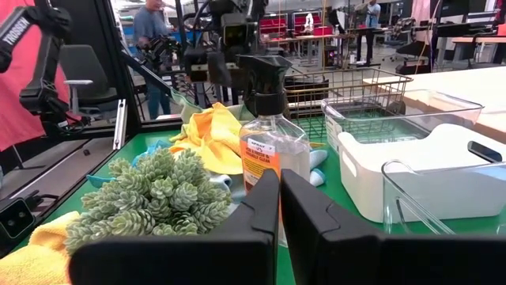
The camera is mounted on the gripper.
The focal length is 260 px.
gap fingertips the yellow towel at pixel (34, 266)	0.191 m
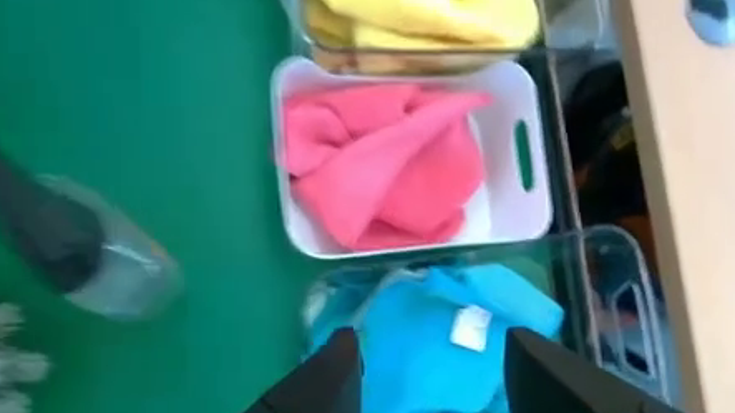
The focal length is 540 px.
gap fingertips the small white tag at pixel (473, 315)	0.242 m
